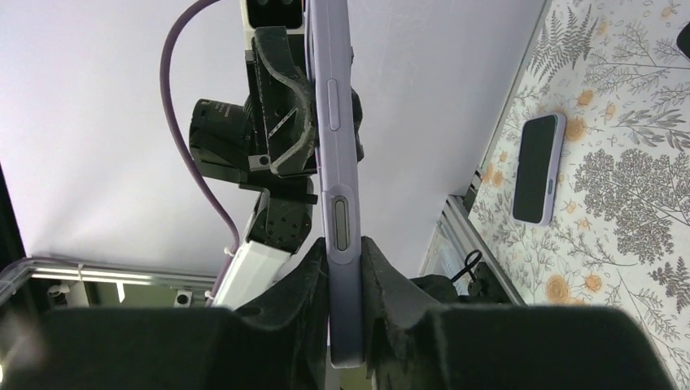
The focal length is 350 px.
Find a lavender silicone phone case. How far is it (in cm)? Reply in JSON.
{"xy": [326, 24], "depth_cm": 12.1}
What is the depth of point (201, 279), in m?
0.831
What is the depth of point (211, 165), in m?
0.325
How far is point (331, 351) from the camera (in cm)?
11.6
